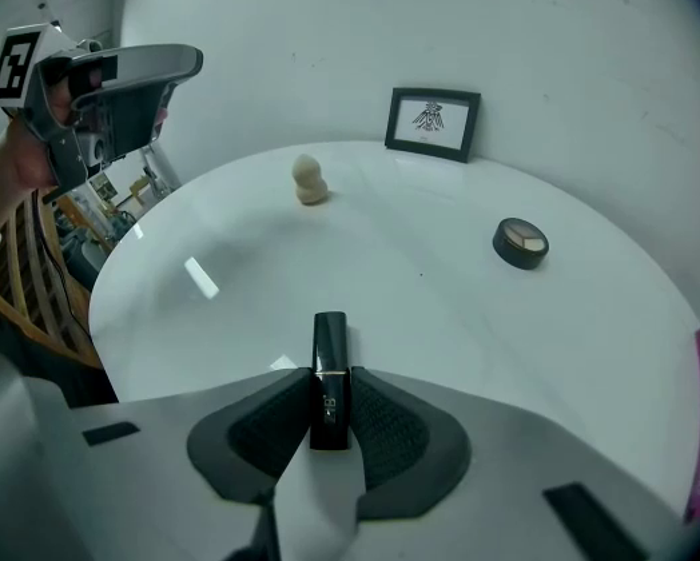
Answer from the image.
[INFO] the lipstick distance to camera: 11 centimeters.
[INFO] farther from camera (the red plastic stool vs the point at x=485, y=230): Not found.
